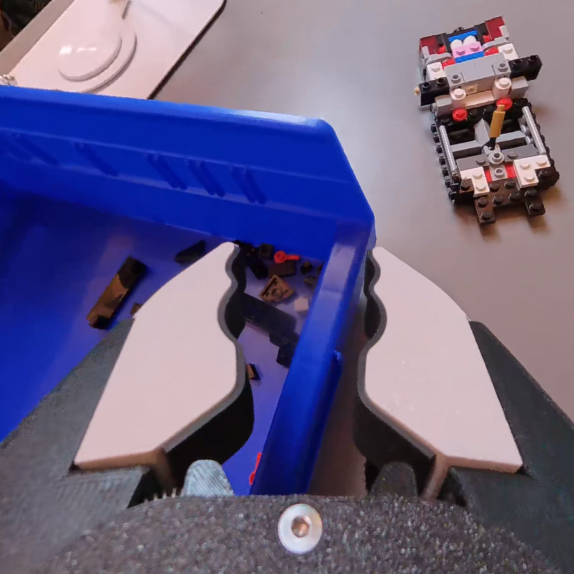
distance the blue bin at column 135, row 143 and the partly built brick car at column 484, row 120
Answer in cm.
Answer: 19.1
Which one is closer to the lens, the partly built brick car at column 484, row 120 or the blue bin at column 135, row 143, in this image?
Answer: blue bin
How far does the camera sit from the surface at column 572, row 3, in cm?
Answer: 21.8
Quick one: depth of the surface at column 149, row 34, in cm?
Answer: 32.0
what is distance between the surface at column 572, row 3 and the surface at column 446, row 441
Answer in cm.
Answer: 30.4
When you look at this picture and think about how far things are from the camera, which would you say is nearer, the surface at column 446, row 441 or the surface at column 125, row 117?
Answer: surface at column 446, row 441
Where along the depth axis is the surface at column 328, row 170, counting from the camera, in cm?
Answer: 13.8
